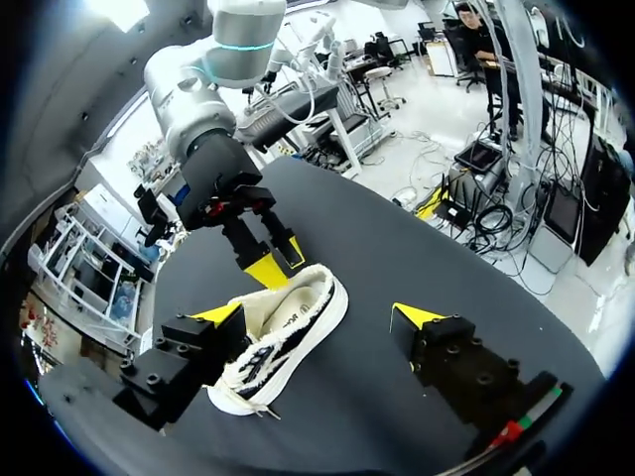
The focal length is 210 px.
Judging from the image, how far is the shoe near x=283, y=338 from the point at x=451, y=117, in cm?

around 247.0 centimetres

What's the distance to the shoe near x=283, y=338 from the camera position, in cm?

around 18.2 centimetres

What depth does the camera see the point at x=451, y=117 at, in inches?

around 65.4 inches

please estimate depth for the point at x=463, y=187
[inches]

around 34.1 inches

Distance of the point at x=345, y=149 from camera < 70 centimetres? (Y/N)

N

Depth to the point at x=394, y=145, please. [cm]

around 174.5 centimetres

